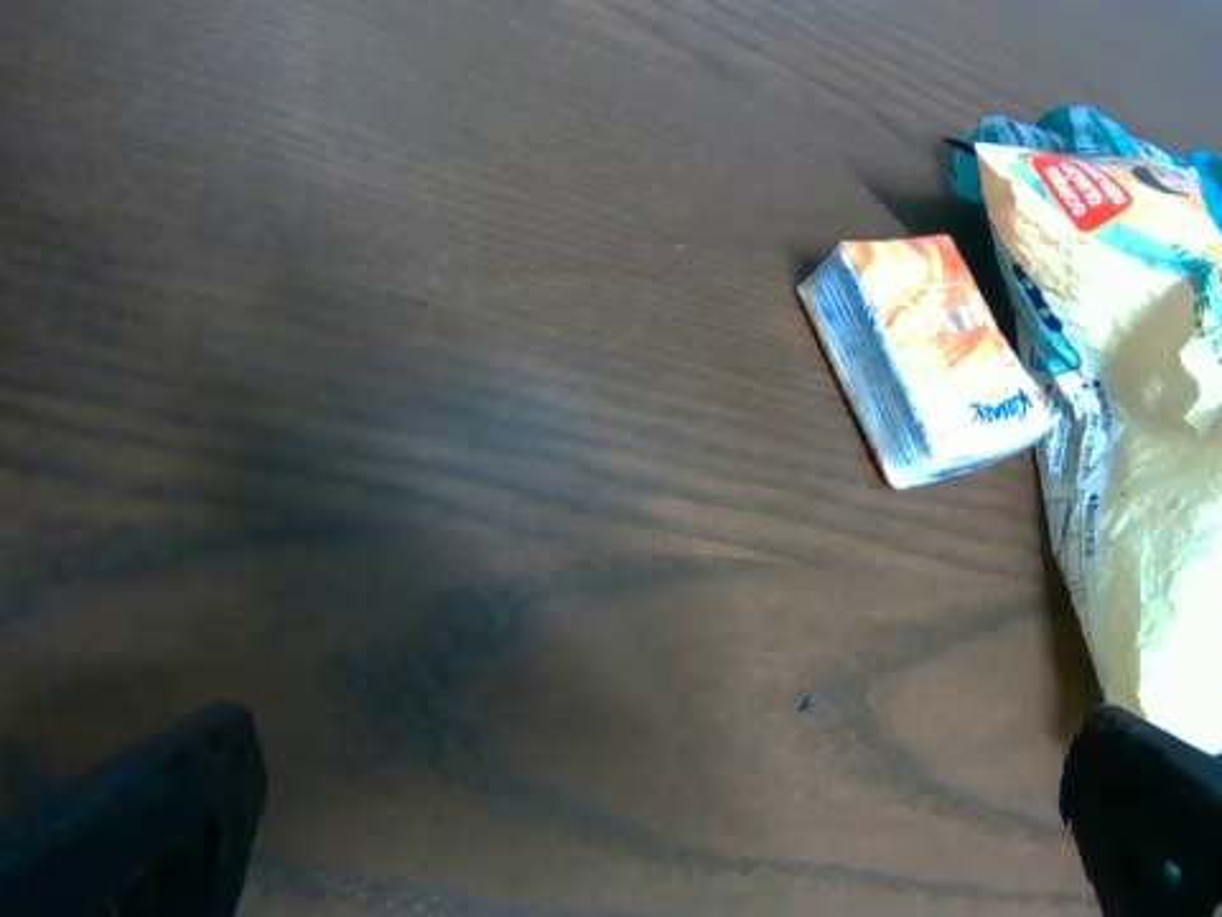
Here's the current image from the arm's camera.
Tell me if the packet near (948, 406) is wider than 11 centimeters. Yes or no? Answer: no
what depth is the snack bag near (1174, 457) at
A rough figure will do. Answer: about 24 centimeters
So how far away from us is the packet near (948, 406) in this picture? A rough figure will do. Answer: about 23 centimeters
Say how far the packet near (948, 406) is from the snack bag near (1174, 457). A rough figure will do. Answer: about 7 centimeters
